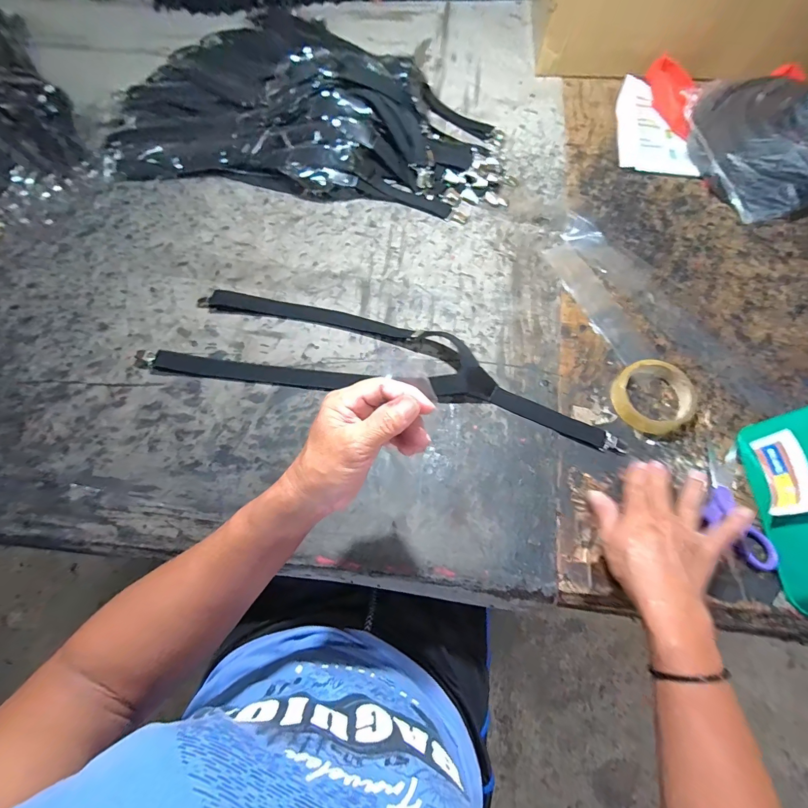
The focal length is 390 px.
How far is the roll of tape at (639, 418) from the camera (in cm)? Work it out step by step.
Edges: (609, 397), (697, 397)
Physical size: about 11.0 cm
Size in pixels = 697 - 609 = 88 px
Distance from the camera = focal length * physical size / size in pixels = 390 * 11.0 / 88 = 48.8 cm
